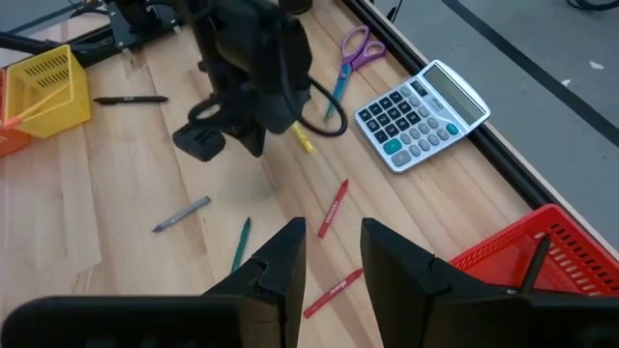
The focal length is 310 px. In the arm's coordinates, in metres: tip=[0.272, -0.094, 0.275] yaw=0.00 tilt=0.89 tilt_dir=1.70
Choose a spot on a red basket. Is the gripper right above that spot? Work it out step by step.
Red basket: pixel (578, 271)
Going straight down, the gripper lands at: (354, 316)
Offset right in the image ~ 0.238 m
Offset up in the image ~ 0.039 m
Image right, in the arm's axes = (cos(yaw), sin(yaw)) = (cos(0.00), sin(0.00)) = (1.000, 0.000)
Image up, in the arm's axes = (-sin(yaw), cos(yaw)) = (0.000, 1.000)
Move = offset right * image right + offset up * image up = 0.238 * (1.000, 0.000) + 0.039 * (0.000, 1.000) = (0.238, 0.039) m
Target = tip + move = (0.272, -0.094) + (0.238, 0.039) = (0.510, -0.055) m
Distance to move = sqrt(0.238**2 + 0.039**2) = 0.241 m
Lined up (within 0.02 m)? 0.241 >= 0.02, so no
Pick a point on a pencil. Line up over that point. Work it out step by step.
Pencil: pixel (248, 221)
Going straight down, the gripper lands at: (354, 316)
Offset right in the image ~ -0.133 m
Offset up in the image ~ 0.116 m
Image right, in the arm's axes = (cos(yaw), sin(yaw)) = (cos(0.00), sin(0.00)) = (1.000, 0.000)
Image up, in the arm's axes = (-sin(yaw), cos(yaw)) = (0.000, 1.000)
Move = offset right * image right + offset up * image up = -0.133 * (1.000, 0.000) + 0.116 * (0.000, 1.000) = (-0.133, 0.116) m
Target = tip + move = (0.272, -0.094) + (-0.133, 0.116) = (0.139, 0.022) m
Distance to move = sqrt((-0.133)**2 + 0.116**2) = 0.176 m
Lined up to begin with (within 0.02 m)? 0.176 >= 0.02, so no
